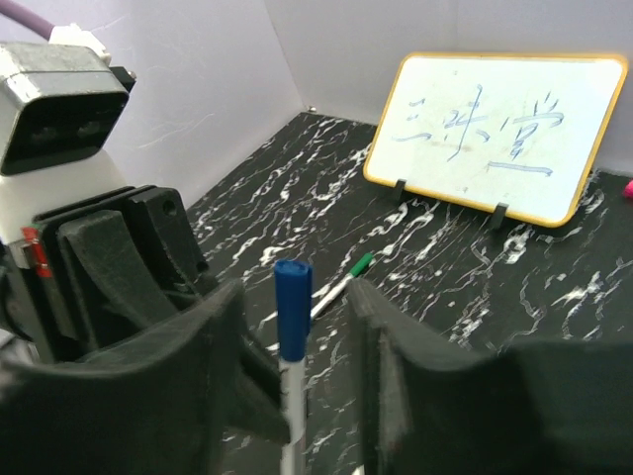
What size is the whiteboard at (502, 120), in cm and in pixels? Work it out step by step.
Real span ≈ 29.4 cm
Edge pixels: (391, 92), (597, 145)
Apparent span = sqrt((597 - 391)^2 + (145 - 92)^2) = 213 px
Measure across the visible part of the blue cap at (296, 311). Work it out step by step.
Real span ≈ 1.2 cm
Edge pixels: (277, 311), (311, 311)
Apparent span = 311 - 277 = 34 px
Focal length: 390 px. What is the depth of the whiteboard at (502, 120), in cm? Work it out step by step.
Depth = focal length * real span / apparent span = 390 * 29.4 / 213 = 53.8 cm
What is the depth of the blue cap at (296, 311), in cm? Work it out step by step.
Depth = focal length * real span / apparent span = 390 * 1.2 / 34 = 13.8 cm
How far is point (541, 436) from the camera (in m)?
0.036
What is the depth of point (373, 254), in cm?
54.8
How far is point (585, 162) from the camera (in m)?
0.451
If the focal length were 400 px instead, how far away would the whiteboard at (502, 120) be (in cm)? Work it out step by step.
Depth = focal length * real span / apparent span = 400 * 29.4 / 213 = 55.2 cm
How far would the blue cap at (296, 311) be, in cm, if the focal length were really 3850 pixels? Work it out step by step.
Depth = focal length * real span / apparent span = 3850 * 1.2 / 34 = 135.9 cm
